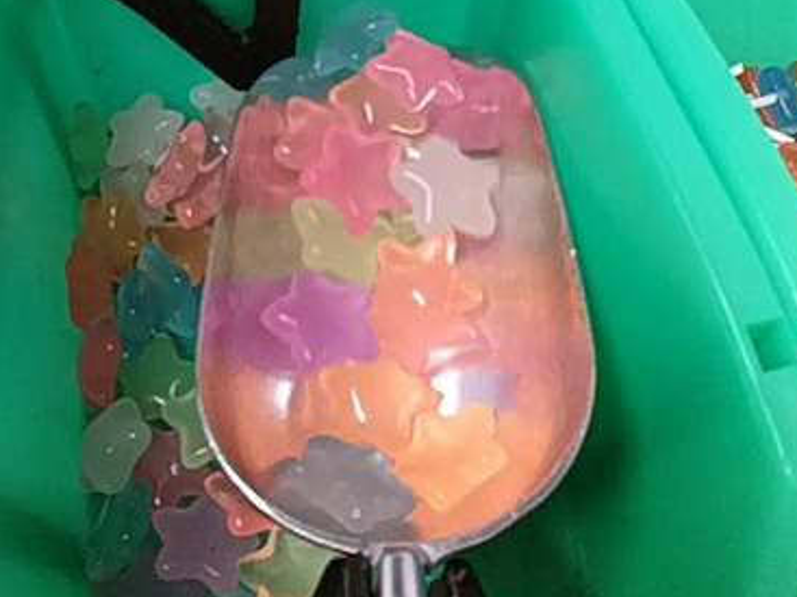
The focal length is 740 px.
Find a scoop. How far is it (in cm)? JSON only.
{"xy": [400, 352], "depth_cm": 10.1}
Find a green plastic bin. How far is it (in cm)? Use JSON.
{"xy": [646, 591], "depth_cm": 10.0}
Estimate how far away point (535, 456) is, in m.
0.09
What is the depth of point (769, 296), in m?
0.08
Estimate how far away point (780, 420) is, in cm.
7.5
